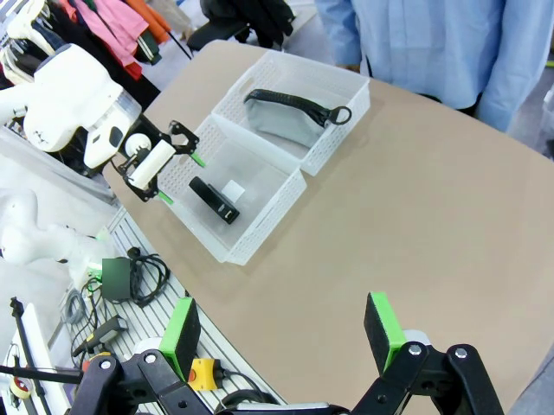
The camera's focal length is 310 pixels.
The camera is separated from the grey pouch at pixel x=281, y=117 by 602 mm.
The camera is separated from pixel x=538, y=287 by 347 mm.
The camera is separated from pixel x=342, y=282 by 491 mm.
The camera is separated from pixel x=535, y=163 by 411 mm.
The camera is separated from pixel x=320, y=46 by 2081 mm.
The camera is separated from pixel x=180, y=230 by 678 mm.
